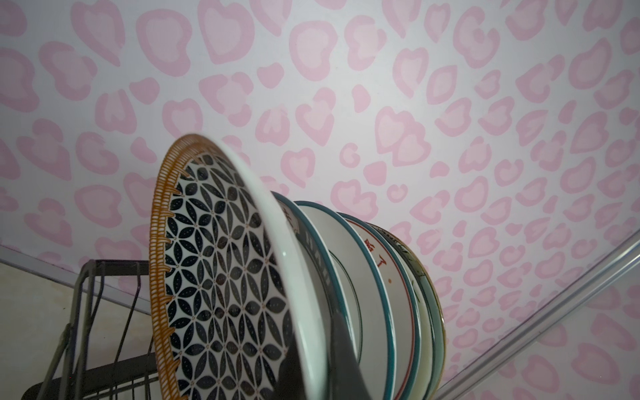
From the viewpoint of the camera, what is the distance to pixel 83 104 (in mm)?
311

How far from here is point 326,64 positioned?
334 millimetres

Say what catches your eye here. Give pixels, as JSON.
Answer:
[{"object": "geometric plate", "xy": [221, 277]}]

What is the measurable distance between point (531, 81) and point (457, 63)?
14.4cm

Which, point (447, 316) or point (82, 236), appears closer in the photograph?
point (82, 236)

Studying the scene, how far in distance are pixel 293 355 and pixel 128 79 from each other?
40.3 centimetres

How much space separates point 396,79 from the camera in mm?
353

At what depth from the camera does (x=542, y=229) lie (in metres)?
0.494

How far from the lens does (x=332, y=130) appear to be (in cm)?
36.9

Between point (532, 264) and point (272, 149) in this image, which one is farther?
point (532, 264)

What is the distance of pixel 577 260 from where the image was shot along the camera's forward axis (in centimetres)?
54.0

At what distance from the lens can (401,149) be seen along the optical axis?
1.297 feet

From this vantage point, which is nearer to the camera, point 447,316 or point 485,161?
point 485,161

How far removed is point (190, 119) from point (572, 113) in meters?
0.660

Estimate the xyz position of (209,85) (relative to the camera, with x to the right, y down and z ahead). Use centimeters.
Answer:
(-15.5, -15.6, 32.3)

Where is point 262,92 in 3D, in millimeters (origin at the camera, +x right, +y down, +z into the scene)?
(-83, -151, 335)

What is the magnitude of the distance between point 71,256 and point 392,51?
0.624m

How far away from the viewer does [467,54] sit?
1.157 feet
